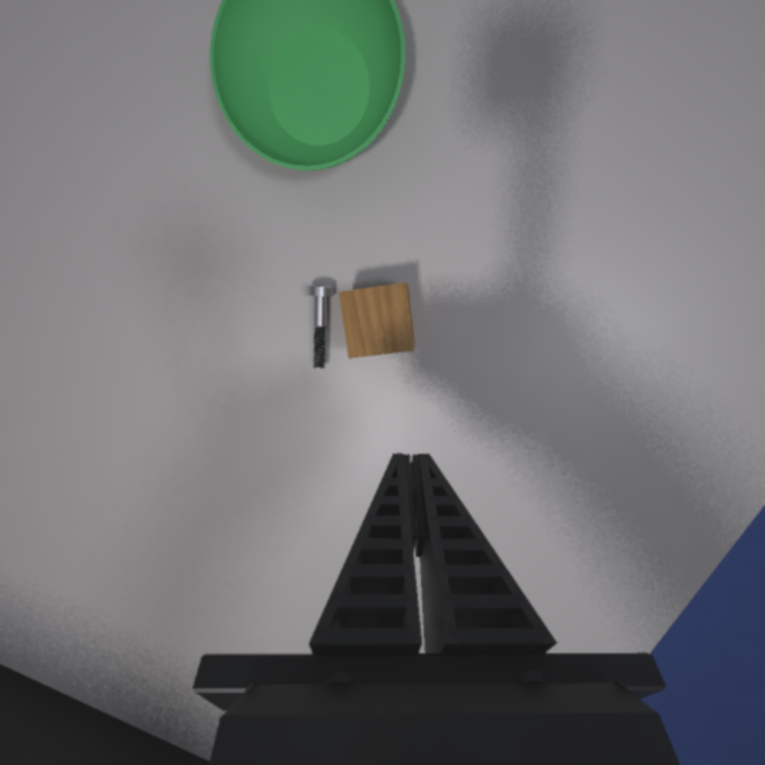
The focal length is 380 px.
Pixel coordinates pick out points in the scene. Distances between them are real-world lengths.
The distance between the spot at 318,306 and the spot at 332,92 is 4 inches.
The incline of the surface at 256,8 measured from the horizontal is 53 deg.
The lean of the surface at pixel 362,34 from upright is 48 deg.
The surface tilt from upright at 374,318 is 90 deg.
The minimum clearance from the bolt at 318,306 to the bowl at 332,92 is 2 inches.
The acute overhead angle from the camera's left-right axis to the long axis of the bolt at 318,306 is 87 deg.
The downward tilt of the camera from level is 77 deg.
